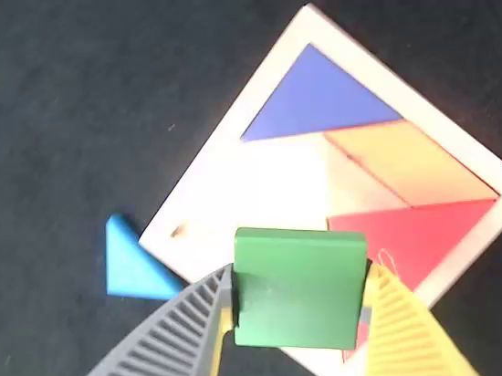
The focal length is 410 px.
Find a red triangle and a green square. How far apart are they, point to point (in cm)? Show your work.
Red triangle: pixel (417, 232), depth: about 17.5 cm
Green square: pixel (298, 289), depth: about 11.9 cm
Gap in the image plane: about 5.6 cm
Depth gap = 17.5 - 11.9 = 5.6 cm
Straight-line distance = sqrt(gap in the image plane^2 + depth gap^2) = sqrt(5.6^2 + 5.6^2) = 7.9 cm
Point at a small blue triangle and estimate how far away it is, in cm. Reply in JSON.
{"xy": [130, 265], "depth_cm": 19.0}
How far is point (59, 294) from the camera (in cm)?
20.4
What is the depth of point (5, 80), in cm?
18.7
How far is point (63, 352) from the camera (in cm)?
21.0
